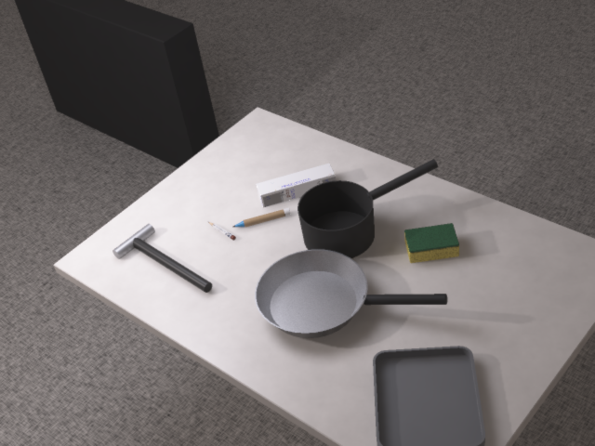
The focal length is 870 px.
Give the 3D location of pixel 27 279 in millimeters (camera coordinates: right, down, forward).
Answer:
(-933, 194, 3014)

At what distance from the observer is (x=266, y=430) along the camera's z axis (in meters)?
2.430

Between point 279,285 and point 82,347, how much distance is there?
42.50 inches

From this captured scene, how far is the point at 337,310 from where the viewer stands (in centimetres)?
183.9

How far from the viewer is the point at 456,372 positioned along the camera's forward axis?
1685 millimetres

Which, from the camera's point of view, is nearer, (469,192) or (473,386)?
(473,386)

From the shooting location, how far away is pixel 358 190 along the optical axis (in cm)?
200.3

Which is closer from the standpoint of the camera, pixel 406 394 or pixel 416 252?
pixel 406 394

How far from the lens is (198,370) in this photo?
8.597ft

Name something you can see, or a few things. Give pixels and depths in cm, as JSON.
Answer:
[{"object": "pot", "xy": [346, 212], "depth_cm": 206.4}, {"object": "box", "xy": [293, 185], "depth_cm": 210.6}]

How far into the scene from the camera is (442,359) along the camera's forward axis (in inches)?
67.41

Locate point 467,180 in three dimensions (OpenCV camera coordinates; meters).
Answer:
(0.603, -0.150, 3.099)

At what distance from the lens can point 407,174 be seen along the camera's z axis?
1970mm

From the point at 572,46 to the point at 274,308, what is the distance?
2.322m

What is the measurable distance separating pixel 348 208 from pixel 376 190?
11.8cm

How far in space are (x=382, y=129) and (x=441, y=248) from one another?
1549 mm

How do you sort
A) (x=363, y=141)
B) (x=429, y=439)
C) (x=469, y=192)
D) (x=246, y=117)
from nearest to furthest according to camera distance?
(x=429, y=439) → (x=469, y=192) → (x=246, y=117) → (x=363, y=141)

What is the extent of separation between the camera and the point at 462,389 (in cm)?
165.3
